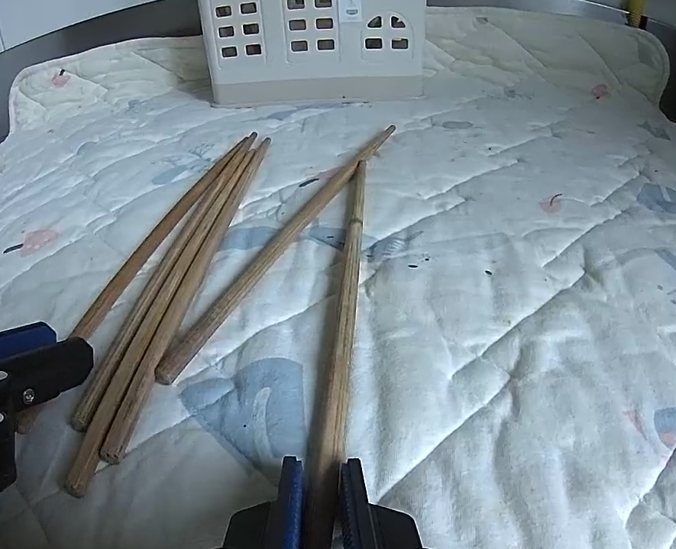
Operator: Not the pixel distance, the real one: how far is point [34, 453] from point [549, 507]?
Robot: 6.4 inches
Operator: I need to know: is point [34, 453] over 10 inches from the camera?
Robot: no
Operator: Next, the distance between point [66, 379] and point [535, 276].
Robot: 7.4 inches
Operator: Distance, point [315, 531] to point [422, 144]?
Robot: 10.2 inches
Operator: Which is closer: point [422, 144], point [535, 276]?
Robot: point [535, 276]
Operator: Range to point [549, 507]?
Robot: 4.2 inches
Operator: please estimate depth for point [66, 379]
Robot: 5.5 inches
Operator: Camera-to-point [315, 531] range?
Robot: 4.1 inches
